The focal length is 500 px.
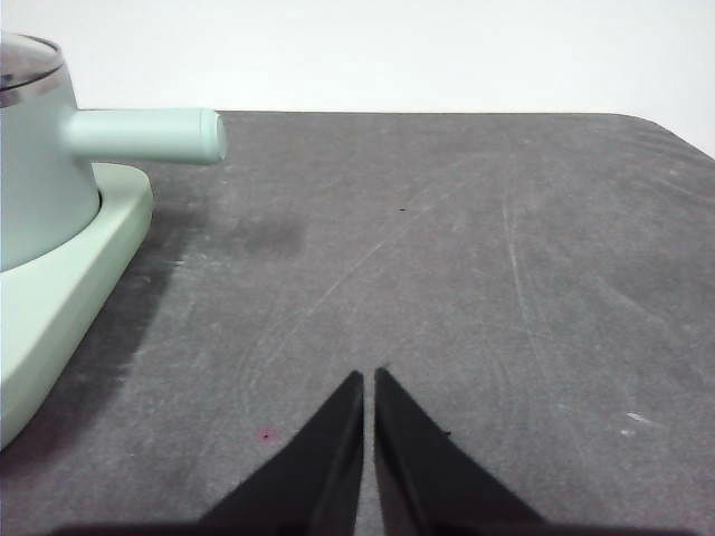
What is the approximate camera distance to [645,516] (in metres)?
0.221

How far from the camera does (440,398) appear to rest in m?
0.274

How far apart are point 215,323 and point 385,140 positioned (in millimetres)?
366

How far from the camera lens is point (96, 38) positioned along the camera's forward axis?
2.076 feet

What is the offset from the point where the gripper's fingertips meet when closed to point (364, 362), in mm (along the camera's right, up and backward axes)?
(-2, -27, -172)

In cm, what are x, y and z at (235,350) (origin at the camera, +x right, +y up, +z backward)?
(-7.8, -5.0, -29.9)

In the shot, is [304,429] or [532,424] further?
[532,424]

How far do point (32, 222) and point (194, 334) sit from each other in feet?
0.344

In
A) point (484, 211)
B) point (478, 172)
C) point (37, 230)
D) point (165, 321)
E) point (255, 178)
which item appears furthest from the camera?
point (478, 172)

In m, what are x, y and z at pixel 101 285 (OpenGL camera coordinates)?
(-0.149, -0.011, -0.284)

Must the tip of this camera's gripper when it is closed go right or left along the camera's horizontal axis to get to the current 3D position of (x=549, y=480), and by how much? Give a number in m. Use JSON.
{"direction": "right", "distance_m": 0.084}

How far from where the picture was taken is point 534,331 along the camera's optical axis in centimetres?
32.3

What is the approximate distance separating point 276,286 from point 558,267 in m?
0.213

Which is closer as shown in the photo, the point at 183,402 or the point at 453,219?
the point at 183,402

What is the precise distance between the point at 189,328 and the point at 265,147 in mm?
310

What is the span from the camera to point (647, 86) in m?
0.696

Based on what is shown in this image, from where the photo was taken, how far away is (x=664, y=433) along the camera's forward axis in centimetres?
25.9

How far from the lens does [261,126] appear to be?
24.92 inches

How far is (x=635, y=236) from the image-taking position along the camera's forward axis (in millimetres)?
431

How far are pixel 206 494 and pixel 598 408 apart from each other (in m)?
0.202

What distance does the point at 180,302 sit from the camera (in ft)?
1.098

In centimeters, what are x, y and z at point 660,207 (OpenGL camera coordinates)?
(27.8, 5.6, -47.9)

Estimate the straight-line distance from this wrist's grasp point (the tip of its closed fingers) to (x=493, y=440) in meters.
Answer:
0.154

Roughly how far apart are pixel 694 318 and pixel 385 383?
1.027ft

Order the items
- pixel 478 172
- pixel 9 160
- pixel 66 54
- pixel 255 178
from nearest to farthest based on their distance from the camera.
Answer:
pixel 9 160
pixel 255 178
pixel 478 172
pixel 66 54

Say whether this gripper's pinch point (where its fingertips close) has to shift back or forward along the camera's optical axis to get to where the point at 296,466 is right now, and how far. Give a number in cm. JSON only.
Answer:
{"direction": "back", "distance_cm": 4.4}

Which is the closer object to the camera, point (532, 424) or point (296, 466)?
point (296, 466)
